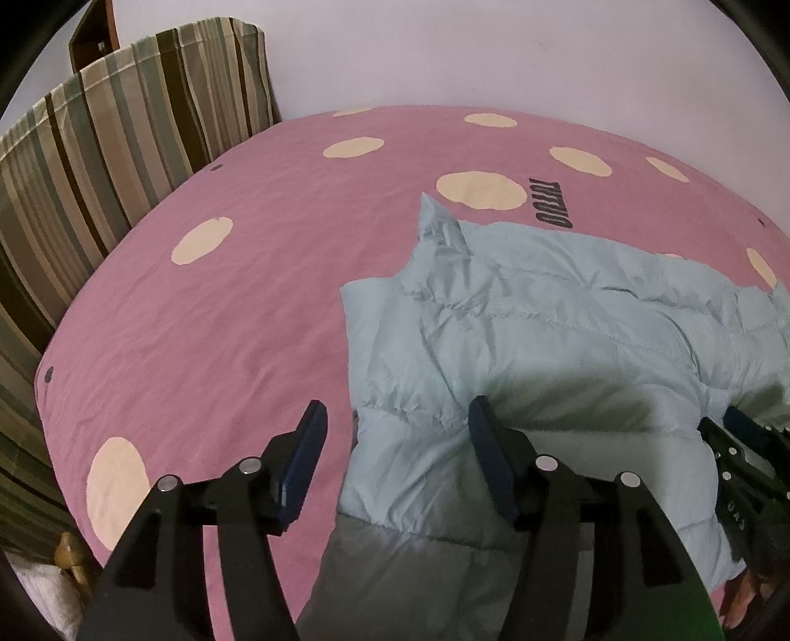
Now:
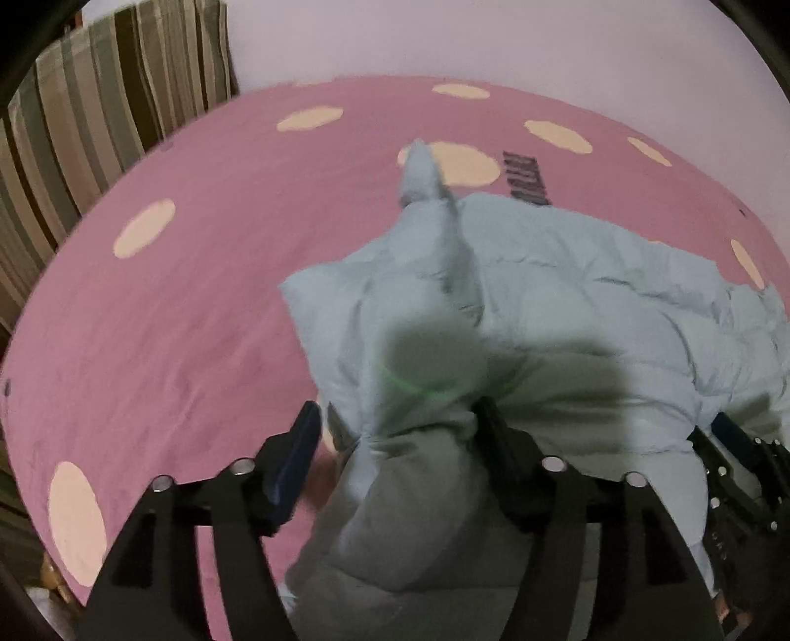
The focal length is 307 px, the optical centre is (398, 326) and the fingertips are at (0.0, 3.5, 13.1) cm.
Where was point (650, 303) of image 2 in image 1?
[651, 306]
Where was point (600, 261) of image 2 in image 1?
[603, 273]
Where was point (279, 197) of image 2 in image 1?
[335, 217]
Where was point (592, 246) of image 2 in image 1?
[595, 260]
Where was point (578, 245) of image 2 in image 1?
[583, 260]
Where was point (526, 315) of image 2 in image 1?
[536, 320]
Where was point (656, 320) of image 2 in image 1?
[657, 320]
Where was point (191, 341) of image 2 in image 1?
[265, 327]
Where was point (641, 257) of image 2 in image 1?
[640, 268]
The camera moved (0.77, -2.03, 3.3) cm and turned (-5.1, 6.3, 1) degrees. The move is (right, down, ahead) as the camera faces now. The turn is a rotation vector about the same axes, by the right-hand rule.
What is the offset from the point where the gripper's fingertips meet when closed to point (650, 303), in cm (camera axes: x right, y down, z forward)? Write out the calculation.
Match in image 1: (651, 306)
Lens distortion: too large to triangulate
Depth: about 15.1 cm
Right of the camera: about 16.7 cm
Down from the camera: about -1.5 cm
Offset = (right, down, depth) - fingertips = (16.7, -1.5, 15.1) - (0.0, 3.5, 13.1) = (16.7, -5.0, 2.0) cm
Is that point where the fingertips would close? no
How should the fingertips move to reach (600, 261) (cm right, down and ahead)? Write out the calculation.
Match in image 1: (603, 273)
Lens distortion: too large to triangulate
Depth: about 16.6 cm
Right of the camera: about 13.3 cm
Down from the camera: about -4.3 cm
Offset = (right, down, depth) - fingertips = (13.3, -4.3, 16.6) - (0.0, 3.5, 13.1) = (13.3, -7.8, 3.5) cm
Is that point where the fingertips would close? no
